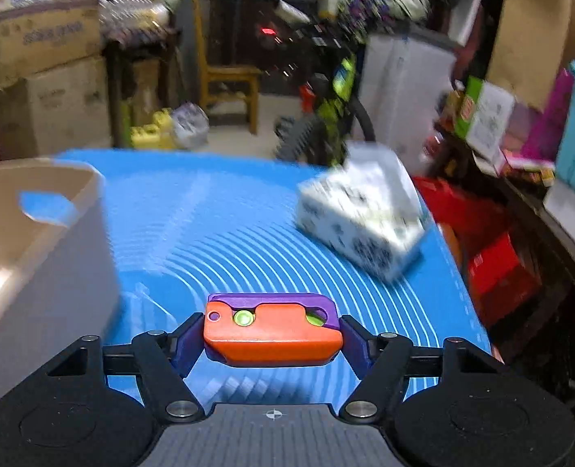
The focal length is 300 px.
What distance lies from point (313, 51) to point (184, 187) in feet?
1.739

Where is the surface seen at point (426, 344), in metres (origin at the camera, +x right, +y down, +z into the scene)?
(0.125, 0.097, 0.239)

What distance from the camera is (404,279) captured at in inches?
12.08

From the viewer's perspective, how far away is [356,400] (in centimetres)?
6.0

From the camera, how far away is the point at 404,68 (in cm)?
107.1

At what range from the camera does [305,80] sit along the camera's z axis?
282.9 centimetres

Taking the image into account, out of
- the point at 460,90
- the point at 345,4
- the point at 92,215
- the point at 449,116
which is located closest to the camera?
the point at 92,215

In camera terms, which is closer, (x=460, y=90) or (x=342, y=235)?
(x=342, y=235)

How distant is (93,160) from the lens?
18.20 inches

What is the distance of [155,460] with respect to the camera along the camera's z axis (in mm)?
38

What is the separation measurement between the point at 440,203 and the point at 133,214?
86.6 cm

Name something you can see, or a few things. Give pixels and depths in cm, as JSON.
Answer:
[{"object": "tissue pack", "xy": [361, 217], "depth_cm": 29.5}, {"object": "toy", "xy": [274, 331], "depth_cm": 12.1}, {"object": "mat", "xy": [235, 225], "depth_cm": 34.9}]

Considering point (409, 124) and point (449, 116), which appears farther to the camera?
point (409, 124)

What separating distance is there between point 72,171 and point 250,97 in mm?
1807

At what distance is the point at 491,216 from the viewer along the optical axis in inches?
31.78

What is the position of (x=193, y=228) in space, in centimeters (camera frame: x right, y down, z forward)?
(-10.7, -0.6, 33.6)

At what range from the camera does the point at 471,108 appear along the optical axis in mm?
785

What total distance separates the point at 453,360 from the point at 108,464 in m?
0.088
